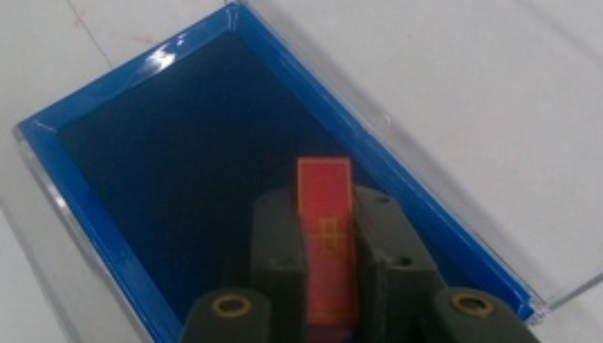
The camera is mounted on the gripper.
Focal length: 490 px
Of the pair the surface at (595, 135) and the surface at (36, 169), the one farther out is the surface at (595, 135).
The scene depth at the surface at (140, 184) is 14 centimetres.
The surface at (404, 106) appears at a camera distance of 17 centimetres.
In camera coordinates, the surface at (402, 86) has a depth of 18 centimetres.
The surface at (474, 149) is at a depth of 16 centimetres.
